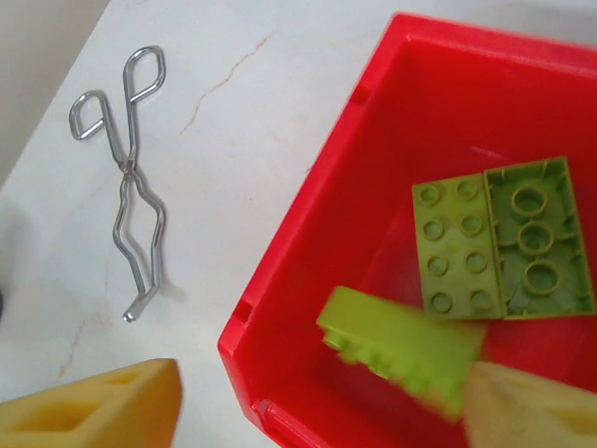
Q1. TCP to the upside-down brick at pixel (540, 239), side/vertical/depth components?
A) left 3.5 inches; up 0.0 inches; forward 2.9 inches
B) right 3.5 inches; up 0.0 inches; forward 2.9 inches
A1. B) right 3.5 inches; up 0.0 inches; forward 2.9 inches

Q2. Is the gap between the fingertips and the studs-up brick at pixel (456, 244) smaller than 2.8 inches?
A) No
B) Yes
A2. A) No

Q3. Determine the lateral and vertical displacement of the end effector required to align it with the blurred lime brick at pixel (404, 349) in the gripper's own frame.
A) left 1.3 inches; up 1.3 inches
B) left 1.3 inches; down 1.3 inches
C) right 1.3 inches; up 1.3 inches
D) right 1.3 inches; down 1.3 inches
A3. D) right 1.3 inches; down 1.3 inches

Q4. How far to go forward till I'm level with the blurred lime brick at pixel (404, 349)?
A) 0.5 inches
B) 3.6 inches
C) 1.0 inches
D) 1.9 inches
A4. D) 1.9 inches

